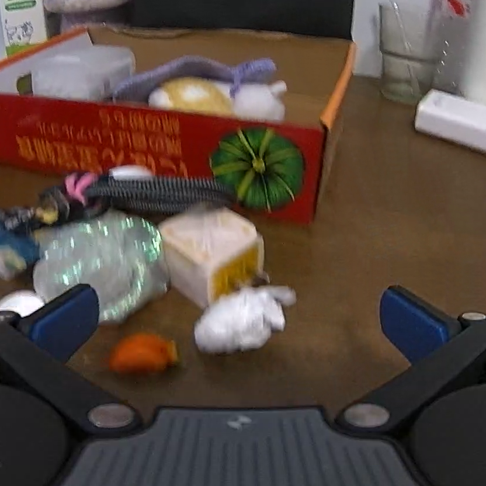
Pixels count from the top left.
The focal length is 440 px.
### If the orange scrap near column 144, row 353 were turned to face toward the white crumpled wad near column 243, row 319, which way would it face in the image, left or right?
right

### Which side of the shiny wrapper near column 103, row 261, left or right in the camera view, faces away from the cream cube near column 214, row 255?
left

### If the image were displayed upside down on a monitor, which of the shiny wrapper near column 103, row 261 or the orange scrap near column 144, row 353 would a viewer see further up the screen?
the orange scrap

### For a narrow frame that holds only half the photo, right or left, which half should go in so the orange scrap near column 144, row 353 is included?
left

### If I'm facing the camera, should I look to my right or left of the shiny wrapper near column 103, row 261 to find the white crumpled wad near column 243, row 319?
left

